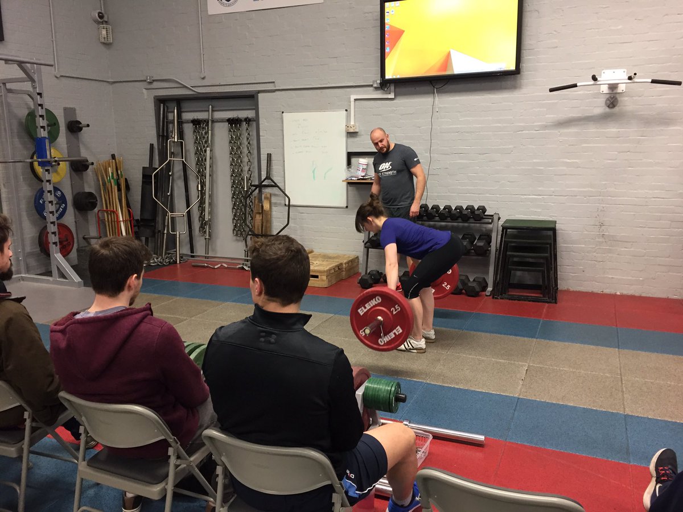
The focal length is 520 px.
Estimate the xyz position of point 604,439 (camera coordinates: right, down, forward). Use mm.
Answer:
(1293, 904, 2562)

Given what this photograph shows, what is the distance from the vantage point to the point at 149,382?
163 cm

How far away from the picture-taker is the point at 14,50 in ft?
19.1

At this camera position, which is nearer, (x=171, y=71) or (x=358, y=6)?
(x=358, y=6)

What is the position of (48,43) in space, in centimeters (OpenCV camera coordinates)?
(-348, -252, 617)

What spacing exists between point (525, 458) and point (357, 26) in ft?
15.4

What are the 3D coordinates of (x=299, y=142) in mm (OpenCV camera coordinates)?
(-489, -1327, 6082)

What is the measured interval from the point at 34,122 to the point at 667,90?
21.2ft

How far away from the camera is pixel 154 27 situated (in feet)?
21.7

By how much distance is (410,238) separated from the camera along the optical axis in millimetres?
3424

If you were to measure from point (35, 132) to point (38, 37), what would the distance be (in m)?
1.15

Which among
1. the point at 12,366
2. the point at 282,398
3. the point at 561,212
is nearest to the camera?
the point at 282,398

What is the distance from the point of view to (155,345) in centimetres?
158

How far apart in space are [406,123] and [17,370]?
4.52 metres

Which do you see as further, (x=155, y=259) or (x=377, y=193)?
(x=155, y=259)

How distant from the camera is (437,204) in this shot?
5520 millimetres

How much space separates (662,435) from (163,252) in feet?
19.3

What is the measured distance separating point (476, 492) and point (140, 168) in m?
6.90

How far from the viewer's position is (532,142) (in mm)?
5062

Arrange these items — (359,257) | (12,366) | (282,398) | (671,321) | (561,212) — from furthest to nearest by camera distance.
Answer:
(359,257) > (561,212) > (671,321) > (12,366) > (282,398)

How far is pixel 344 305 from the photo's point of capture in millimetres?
4879

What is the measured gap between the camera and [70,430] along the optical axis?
2.38m

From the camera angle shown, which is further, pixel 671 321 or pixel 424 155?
pixel 424 155
